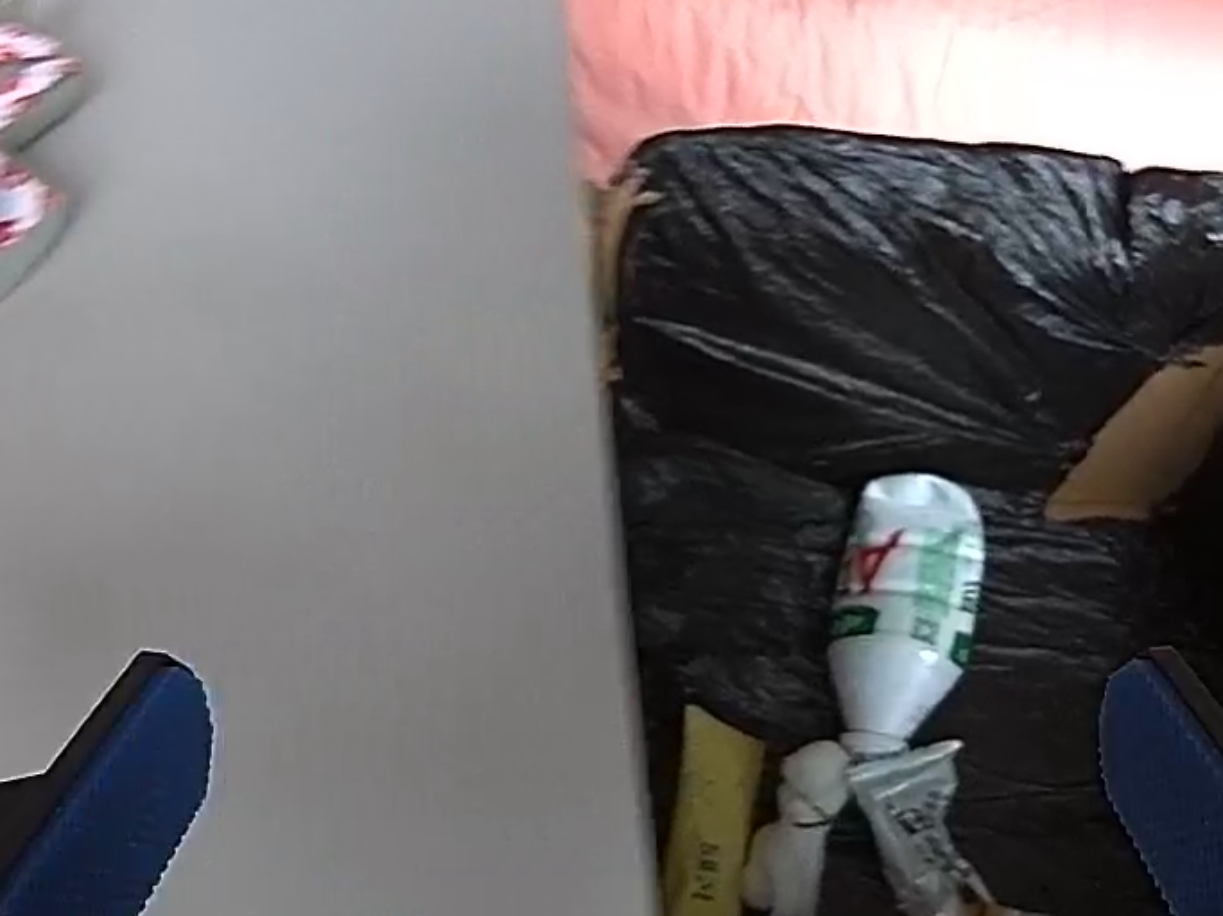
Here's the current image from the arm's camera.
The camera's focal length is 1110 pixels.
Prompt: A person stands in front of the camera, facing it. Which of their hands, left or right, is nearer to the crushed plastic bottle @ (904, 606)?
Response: left

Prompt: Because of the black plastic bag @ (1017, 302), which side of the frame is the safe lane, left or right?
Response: left

